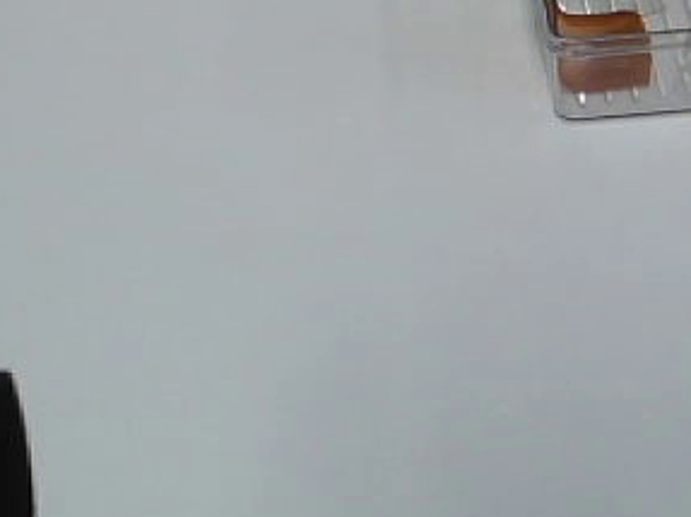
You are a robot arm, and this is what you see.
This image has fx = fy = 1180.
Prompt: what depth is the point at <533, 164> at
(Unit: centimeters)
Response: Estimated at 44.9 centimeters.

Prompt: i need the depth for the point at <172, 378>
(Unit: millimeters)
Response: Somewhere near 409 millimeters.

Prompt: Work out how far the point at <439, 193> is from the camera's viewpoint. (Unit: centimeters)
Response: It's roughly 44.5 centimeters from the lens.

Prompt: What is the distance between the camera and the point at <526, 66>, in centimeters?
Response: 47.9 centimeters or so.

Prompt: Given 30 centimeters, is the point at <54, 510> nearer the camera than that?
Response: no

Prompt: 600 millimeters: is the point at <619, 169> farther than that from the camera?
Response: no

